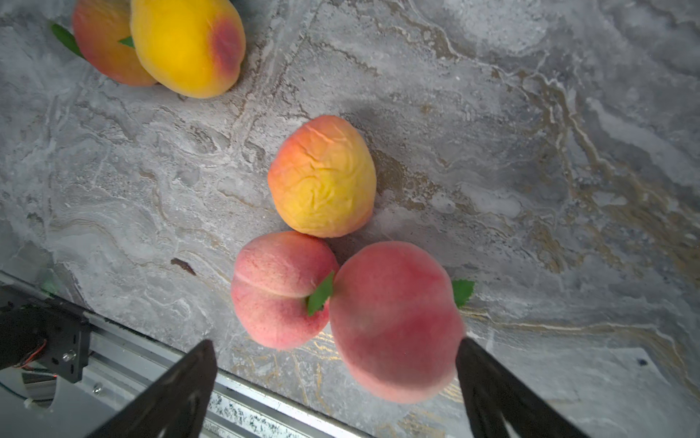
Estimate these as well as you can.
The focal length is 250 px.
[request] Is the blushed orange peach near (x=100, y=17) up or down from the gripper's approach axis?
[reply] Move up.
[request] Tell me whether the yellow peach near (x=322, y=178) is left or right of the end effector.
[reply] It's left for the yellow peach near (x=322, y=178).
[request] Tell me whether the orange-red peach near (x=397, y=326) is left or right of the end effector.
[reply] It's right for the orange-red peach near (x=397, y=326).
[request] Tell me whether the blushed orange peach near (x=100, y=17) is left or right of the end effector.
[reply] It's left for the blushed orange peach near (x=100, y=17).
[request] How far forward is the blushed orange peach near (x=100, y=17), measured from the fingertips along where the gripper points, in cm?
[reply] About 18.3 centimeters along the axis.
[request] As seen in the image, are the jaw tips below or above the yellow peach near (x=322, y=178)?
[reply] In the image, the jaw tips are below the yellow peach near (x=322, y=178).
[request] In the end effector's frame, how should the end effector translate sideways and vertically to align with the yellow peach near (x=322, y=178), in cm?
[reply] You'd move 1.1 centimeters to the left and 4.4 centimeters up.
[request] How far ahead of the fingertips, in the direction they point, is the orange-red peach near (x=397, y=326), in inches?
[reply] 0.7 inches more.
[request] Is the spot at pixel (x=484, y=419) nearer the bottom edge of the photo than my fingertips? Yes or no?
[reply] Yes.
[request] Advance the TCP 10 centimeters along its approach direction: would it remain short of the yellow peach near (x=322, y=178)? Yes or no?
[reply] No.
